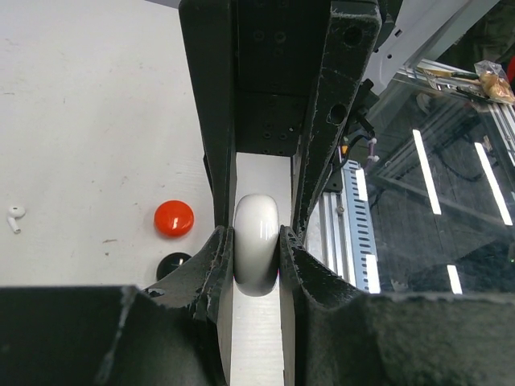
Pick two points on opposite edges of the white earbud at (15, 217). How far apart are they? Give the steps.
True span ≈ 2.9 cm
Edge pixels: (14, 231), (17, 206)
Apparent span = √((17 − 14)² + (231 − 206)²) = 25 px
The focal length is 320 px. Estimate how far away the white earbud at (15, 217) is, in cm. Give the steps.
Distance from the camera = focal length × true span ÷ apparent span = 320 × 2.9 ÷ 25 = 37.1 cm
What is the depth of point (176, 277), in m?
0.09
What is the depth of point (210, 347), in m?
0.07
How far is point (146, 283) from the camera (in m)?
0.37
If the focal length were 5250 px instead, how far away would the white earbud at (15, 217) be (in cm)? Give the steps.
Distance from the camera = focal length × true span ÷ apparent span = 5250 × 2.9 ÷ 25 = 609.0 cm
